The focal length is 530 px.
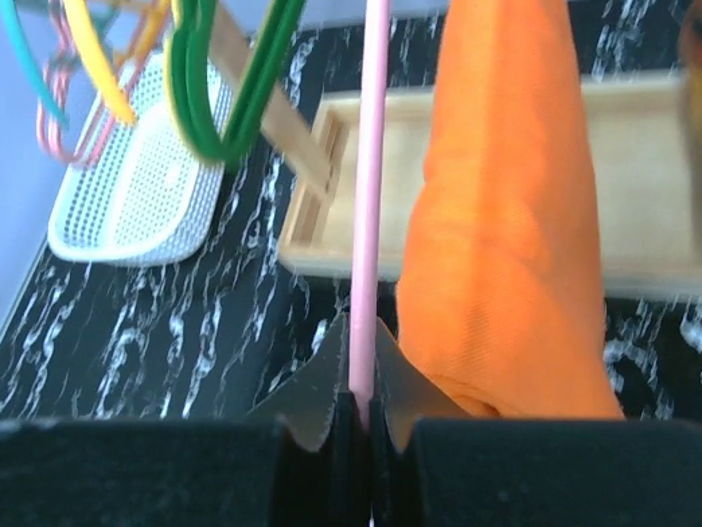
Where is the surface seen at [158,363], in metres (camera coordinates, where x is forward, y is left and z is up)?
(0.697, 0.253, -0.131)

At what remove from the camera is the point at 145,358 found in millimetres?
707

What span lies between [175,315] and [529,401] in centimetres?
62.8

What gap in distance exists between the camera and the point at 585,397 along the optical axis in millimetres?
177

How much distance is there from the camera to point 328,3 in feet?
2.662

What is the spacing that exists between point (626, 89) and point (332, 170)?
0.359m

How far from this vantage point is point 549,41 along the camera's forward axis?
21.3 cm

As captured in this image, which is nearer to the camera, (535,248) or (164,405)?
(535,248)

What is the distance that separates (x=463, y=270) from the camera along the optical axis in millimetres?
174

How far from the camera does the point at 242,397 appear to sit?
0.633m

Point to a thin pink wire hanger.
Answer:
(366, 168)

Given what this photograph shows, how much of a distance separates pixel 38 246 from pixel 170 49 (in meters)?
0.790

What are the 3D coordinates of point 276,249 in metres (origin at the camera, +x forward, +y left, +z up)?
(0.706, 0.099, 0.019)

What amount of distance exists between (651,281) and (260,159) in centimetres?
54.1

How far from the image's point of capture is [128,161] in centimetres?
87.4

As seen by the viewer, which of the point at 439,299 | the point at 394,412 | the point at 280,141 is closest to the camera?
the point at 394,412

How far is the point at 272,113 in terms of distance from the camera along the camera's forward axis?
55.0cm

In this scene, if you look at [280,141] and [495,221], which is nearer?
[495,221]
